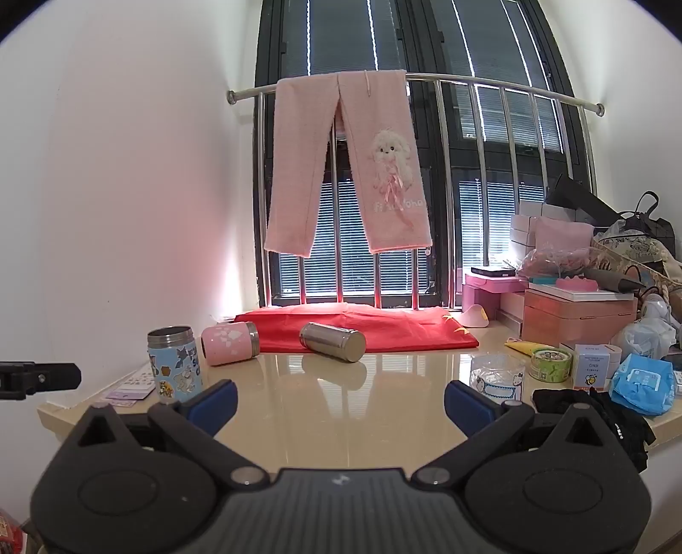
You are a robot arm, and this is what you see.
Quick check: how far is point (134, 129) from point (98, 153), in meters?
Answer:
0.140 m
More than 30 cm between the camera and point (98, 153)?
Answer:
yes
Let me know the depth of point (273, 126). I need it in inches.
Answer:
41.4 in
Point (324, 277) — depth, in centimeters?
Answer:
115.3 cm
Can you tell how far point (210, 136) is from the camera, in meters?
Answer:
0.896 m
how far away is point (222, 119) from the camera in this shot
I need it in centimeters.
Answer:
96.0 cm
